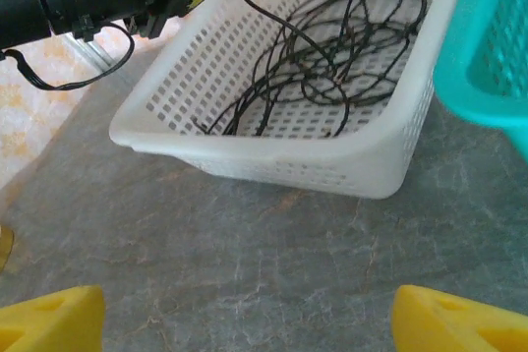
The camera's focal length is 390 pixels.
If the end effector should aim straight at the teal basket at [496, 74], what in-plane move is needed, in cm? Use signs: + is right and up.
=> [12.6, 2.7]
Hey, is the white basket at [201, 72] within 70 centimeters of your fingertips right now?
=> Yes
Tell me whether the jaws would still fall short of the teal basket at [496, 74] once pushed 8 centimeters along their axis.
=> Yes
